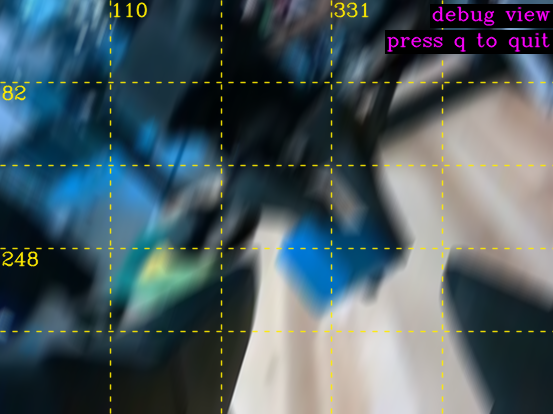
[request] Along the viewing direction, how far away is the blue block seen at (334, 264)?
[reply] 11 centimeters
